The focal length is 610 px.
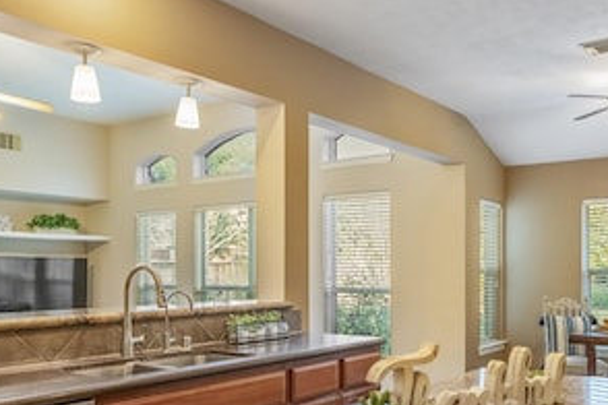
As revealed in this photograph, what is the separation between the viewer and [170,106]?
23.4 ft

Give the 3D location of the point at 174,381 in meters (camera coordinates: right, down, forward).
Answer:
(-0.49, 0.72, 2.52)

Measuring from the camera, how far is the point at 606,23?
133 inches

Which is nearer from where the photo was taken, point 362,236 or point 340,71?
point 340,71

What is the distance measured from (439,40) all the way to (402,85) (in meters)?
0.96

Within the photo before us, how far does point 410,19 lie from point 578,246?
133 inches

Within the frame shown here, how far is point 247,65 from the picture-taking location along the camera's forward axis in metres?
3.66

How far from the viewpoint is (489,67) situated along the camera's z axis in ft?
14.0

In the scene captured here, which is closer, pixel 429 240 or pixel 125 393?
pixel 125 393

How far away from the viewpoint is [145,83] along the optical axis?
6214 millimetres

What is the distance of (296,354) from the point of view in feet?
9.85

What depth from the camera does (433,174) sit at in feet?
18.7

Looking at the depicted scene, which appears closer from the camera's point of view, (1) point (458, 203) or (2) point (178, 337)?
(2) point (178, 337)

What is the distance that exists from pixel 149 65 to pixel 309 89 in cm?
109

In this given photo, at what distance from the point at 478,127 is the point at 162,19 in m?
3.43

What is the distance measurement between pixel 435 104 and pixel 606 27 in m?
1.89

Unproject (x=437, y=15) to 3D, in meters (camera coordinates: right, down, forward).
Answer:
(0.78, -1.06, 3.51)

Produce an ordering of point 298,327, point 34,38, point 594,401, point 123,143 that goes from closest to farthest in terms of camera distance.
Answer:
1. point 594,401
2. point 34,38
3. point 298,327
4. point 123,143

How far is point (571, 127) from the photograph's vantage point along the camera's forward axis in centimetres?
530

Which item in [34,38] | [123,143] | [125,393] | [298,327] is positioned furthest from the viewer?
[123,143]

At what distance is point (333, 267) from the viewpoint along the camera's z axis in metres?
6.52

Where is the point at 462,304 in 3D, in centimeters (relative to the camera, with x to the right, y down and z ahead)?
(145, 93, 536)

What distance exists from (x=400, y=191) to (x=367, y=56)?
198 cm
